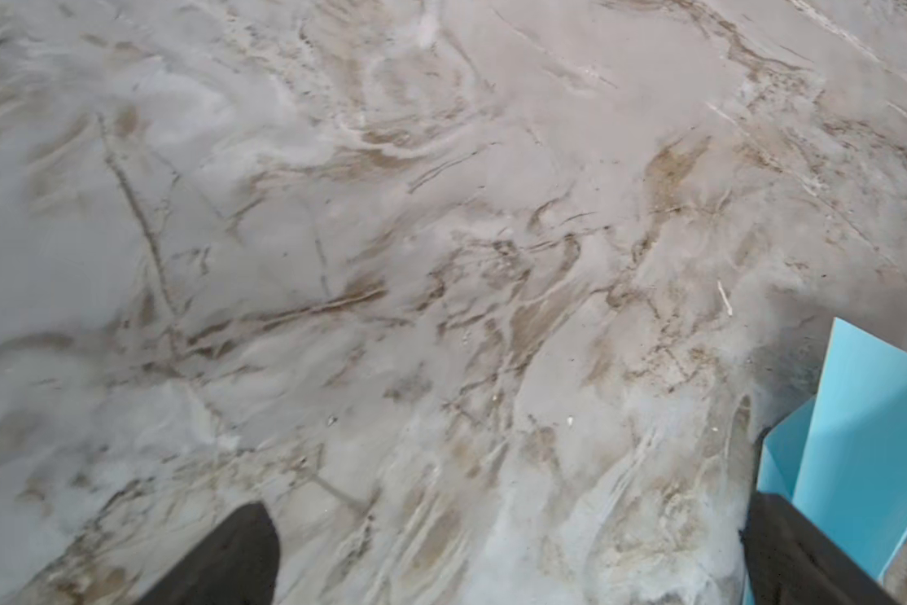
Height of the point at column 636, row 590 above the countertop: 0mm.
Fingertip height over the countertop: 141mm.
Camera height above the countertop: 242mm.
